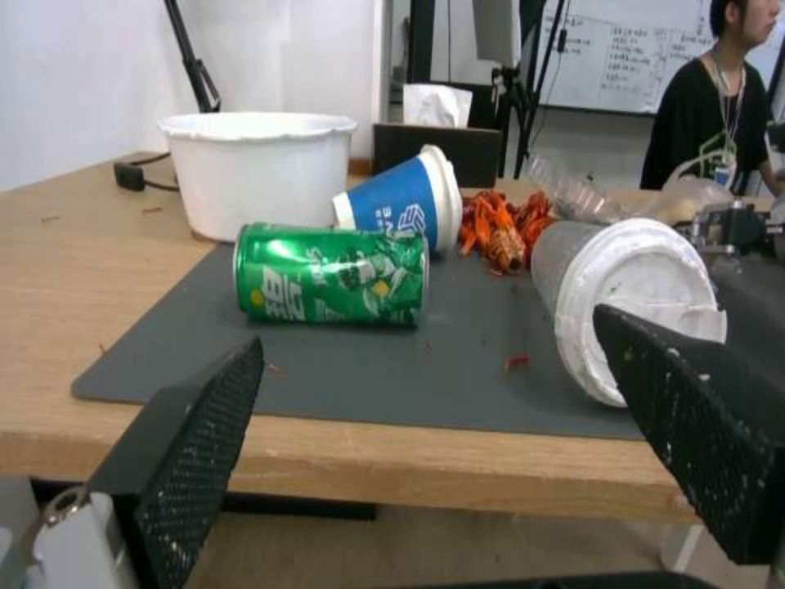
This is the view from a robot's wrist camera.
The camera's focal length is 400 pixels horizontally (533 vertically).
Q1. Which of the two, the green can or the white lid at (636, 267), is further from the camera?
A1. the green can

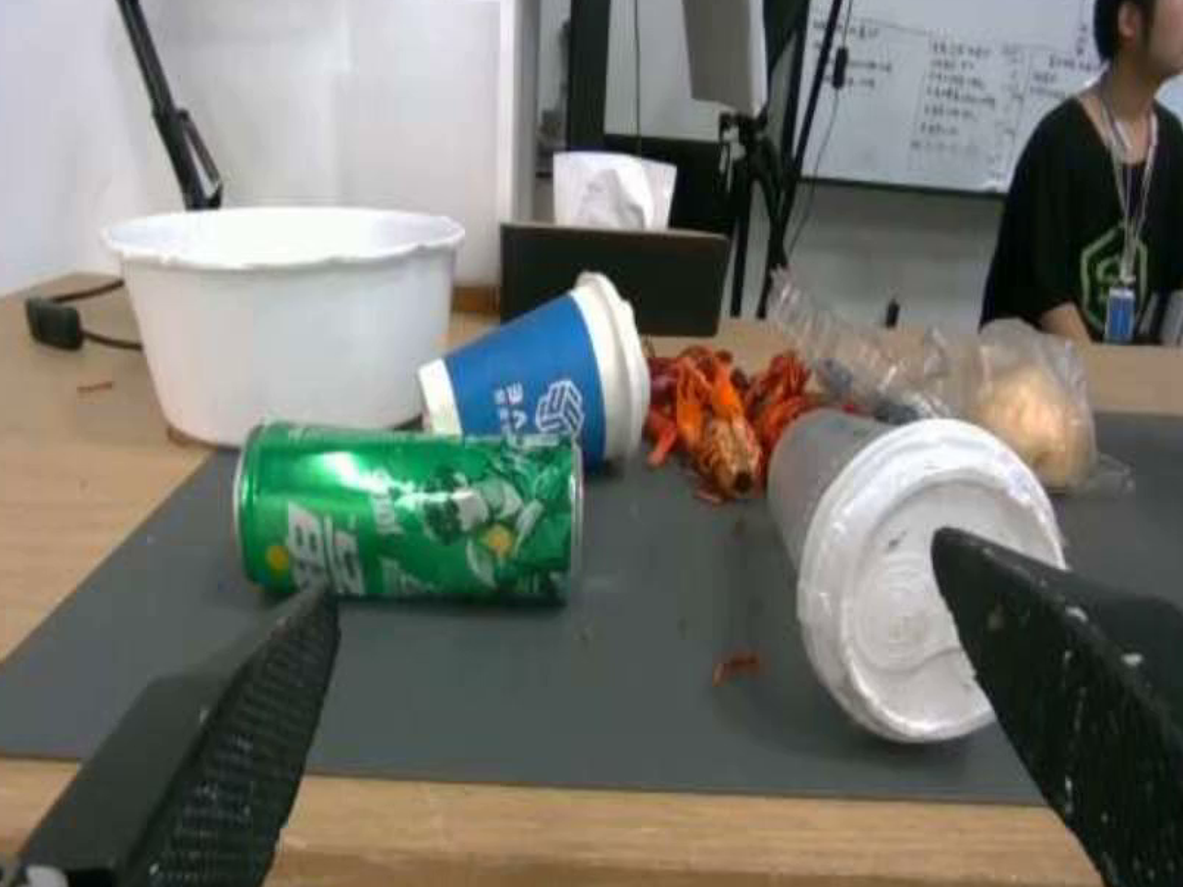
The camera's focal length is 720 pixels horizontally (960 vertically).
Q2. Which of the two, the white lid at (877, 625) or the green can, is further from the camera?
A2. the green can

